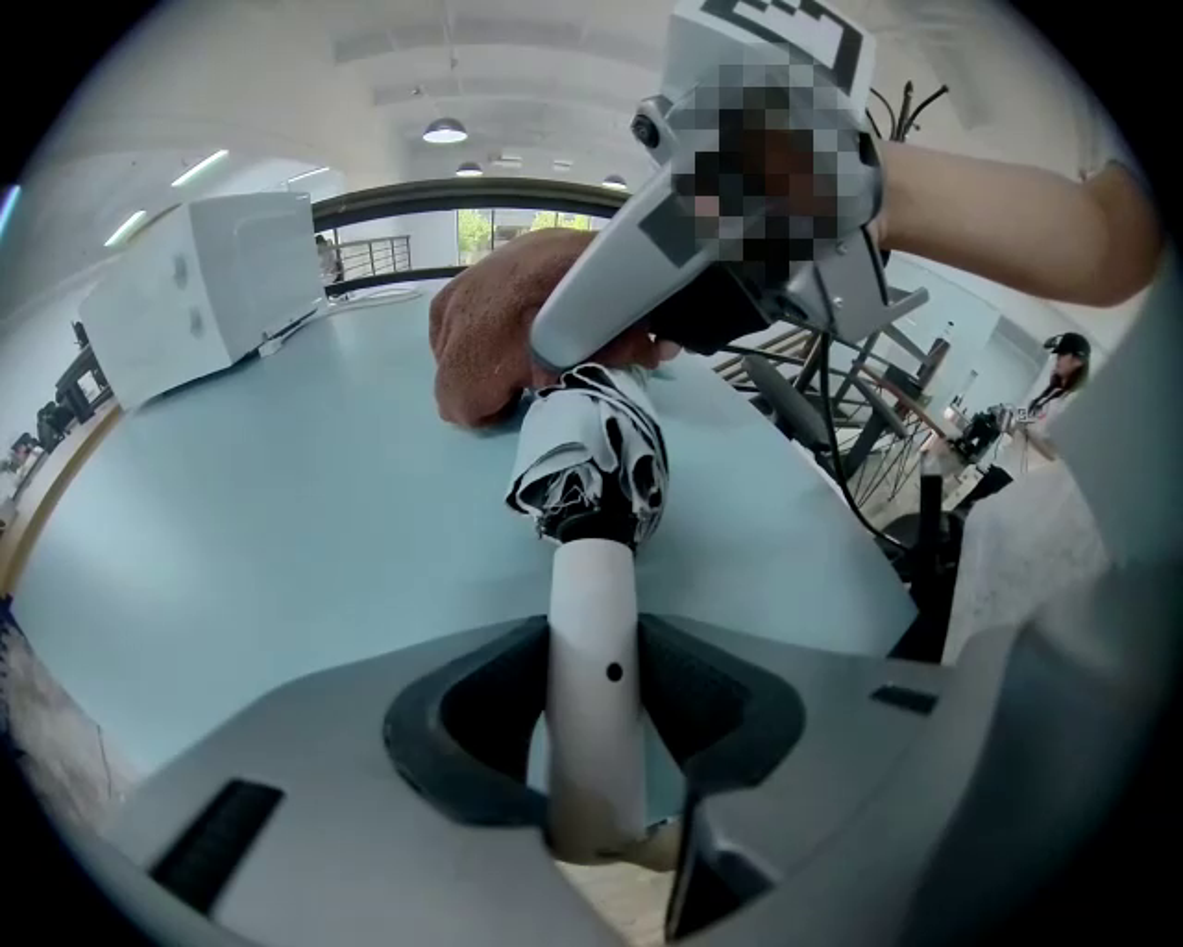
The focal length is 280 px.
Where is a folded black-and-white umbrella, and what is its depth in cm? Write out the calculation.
Pixel: (597, 465)
Opposite edges: (583, 516), (607, 368)
Apparent span = √((607 − 583)² + (516 − 368)²) = 150 px
Actual span ≈ 5.7 cm
Depth = focal length × actual span / apparent span = 280 × 5.7 / 150 = 10.6 cm
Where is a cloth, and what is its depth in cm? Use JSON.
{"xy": [490, 335], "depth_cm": 10.5}
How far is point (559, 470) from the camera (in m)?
0.104
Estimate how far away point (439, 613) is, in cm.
10.4
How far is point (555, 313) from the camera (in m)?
0.089
